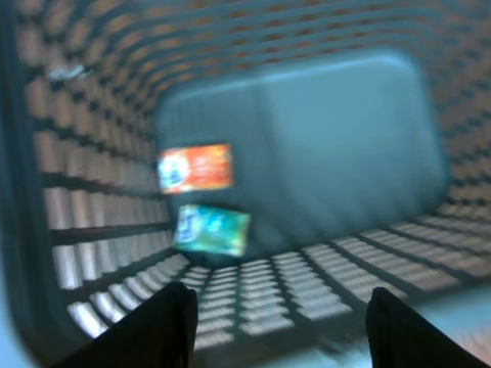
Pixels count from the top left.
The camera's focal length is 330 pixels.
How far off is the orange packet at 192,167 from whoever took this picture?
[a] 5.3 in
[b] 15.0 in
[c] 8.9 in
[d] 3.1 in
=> b
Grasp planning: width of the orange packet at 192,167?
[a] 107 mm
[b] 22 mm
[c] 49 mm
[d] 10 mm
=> c
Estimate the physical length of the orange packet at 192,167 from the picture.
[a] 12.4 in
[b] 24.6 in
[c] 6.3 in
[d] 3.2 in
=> d
